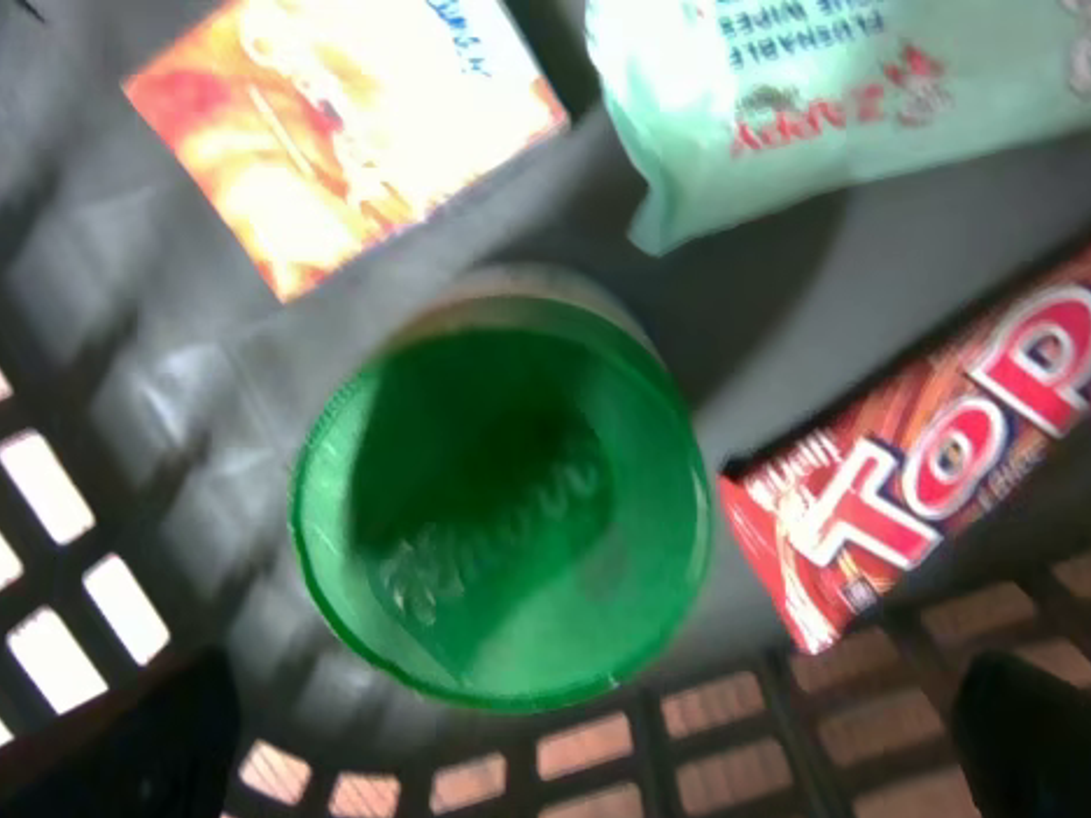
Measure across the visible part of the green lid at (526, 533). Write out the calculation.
Physical span: about 6.4 cm
Edge pixels: (382, 353), (635, 670)
Apparent span = sqrt((635 - 382)^2 + (670 - 353)^2) = 406 px
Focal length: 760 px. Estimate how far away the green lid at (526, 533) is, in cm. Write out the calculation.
Depth = focal length * physical span / apparent span = 760 * 6.4 / 406 = 12.0 cm
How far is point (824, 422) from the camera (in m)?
0.197
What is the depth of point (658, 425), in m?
0.113
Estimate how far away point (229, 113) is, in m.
0.151
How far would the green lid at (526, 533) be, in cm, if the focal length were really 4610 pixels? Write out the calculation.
Depth = focal length * physical span / apparent span = 4610 * 6.4 / 406 = 72.7 cm
